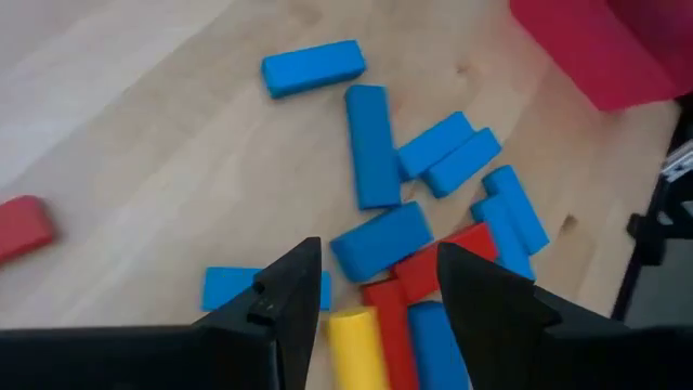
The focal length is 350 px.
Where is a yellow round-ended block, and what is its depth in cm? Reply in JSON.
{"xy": [352, 325], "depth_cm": 20.9}
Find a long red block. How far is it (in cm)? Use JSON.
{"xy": [27, 231], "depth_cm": 17.2}
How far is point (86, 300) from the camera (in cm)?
18.8
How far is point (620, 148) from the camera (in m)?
0.383
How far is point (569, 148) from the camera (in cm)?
35.1
